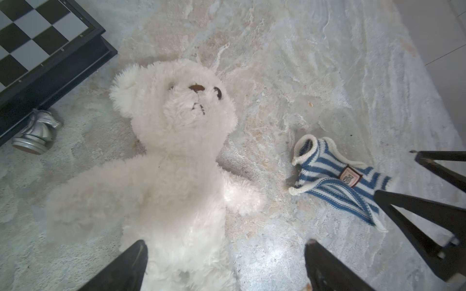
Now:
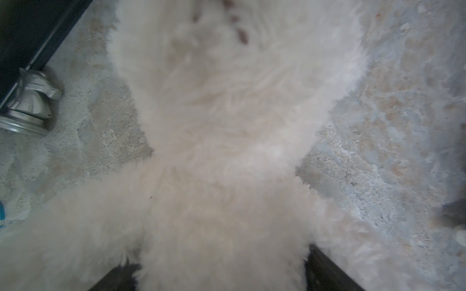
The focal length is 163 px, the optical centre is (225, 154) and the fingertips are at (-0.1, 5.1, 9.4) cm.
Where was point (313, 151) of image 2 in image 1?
[224, 156]
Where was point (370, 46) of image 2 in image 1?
[245, 107]
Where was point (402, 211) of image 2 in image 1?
[269, 184]
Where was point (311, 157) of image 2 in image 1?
[224, 159]
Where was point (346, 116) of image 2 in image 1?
[238, 138]
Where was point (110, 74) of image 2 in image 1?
[101, 114]
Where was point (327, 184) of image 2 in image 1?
[233, 173]
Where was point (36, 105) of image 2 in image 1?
[45, 132]
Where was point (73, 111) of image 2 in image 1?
[69, 136]
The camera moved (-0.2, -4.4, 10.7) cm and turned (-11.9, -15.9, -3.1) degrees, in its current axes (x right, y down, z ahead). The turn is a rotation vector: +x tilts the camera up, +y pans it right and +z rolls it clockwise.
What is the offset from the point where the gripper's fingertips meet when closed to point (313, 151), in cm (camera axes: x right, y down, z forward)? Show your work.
Same point in image 1: (224, 156)
Lens distortion: small
With the camera's turn undone = (224, 156) rotated by (11.9, 15.9, 3.1) degrees = (272, 122)
Shift in x = 272 - 313 = -41 px
Pixels from centre = 272 - 225 = 47 px
Depth = (focal length × move right - pixels from centre × move ahead) / shift = (163 × (-0.2) - 47 × 10.7) / (-41) = (-32.6 - 502.9) / (-41) = -535.5 / (-41) = 13.1 cm
Right of the camera = (x - centre x) × depth / focal length = (313 - 225) × 13.1 / 163 = 7.1 cm
Down from the camera = (y - centre y) × depth / focal length = (151 - 154) × 13.1 / 163 = -0.2 cm
From the fingertips = (right, down, depth) - fingertips = (7.1, -0.2, 13.1) - (-0.1, 5.1, 9.4) = (7.2, -5.3, 3.7) cm
Between the fingers? no
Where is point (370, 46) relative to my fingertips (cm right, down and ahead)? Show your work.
Same point in image 1: (245, 107)
Lens distortion: small
With the camera's turn undone = (245, 107) rotated by (11.9, 15.9, 3.1) degrees = (302, 64)
Shift in x = 302 - 370 = -68 px
Pixels from centre = 302 - 225 = 77 px
Depth = (focal length × move right - pixels from centre × move ahead) / shift = (163 × (-0.2) - 77 × 10.7) / (-68) = (-32.6 - 823.9) / (-68) = -856.5 / (-68) = 12.6 cm
Right of the camera ≈ 11.3 cm
Down from the camera ≈ -7.8 cm
From the fingertips = (right, down, depth) - fingertips = (11.3, -7.8, 12.6) - (-0.1, 5.1, 9.4) = (11.4, -12.9, 3.2) cm
Between the fingers? no
